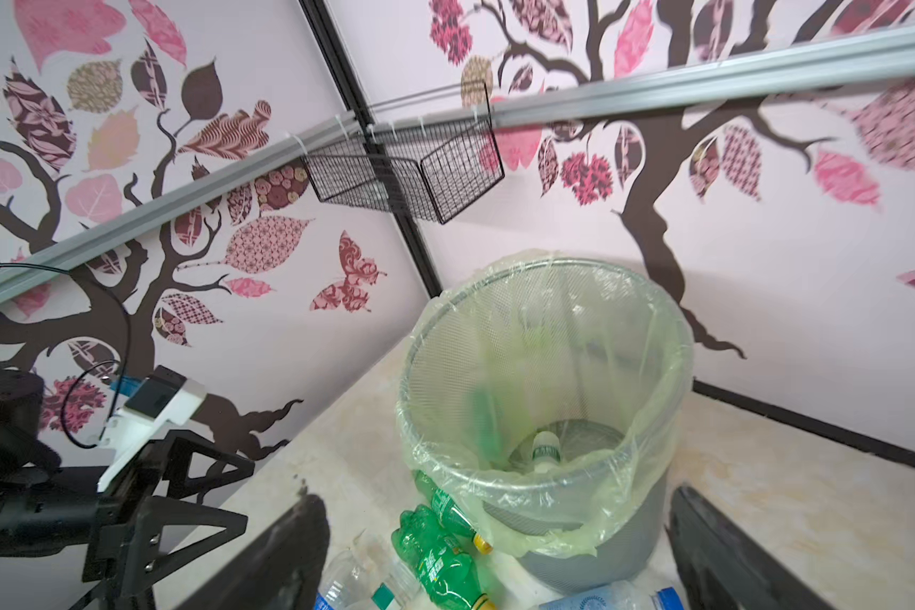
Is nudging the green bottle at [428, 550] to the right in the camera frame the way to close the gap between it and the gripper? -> yes
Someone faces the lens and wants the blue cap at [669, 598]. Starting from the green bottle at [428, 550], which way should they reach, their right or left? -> left
